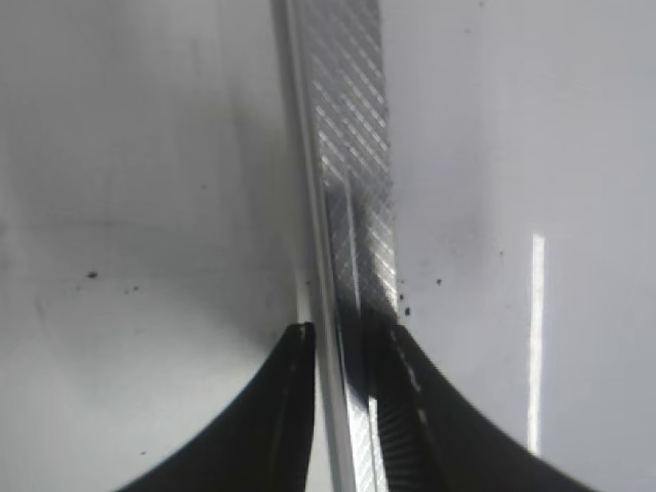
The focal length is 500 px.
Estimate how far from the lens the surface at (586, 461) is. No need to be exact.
6 inches.
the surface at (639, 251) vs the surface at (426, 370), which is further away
Farther: the surface at (639, 251)
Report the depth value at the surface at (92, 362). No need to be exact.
Close to 4 inches.
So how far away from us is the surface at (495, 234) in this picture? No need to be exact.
Roughly 5 inches.
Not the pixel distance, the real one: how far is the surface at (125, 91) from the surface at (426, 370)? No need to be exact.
It's about 3 inches.
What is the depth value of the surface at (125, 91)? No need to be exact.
Maybe 4 inches.
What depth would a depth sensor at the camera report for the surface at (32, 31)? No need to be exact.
About 4 inches.
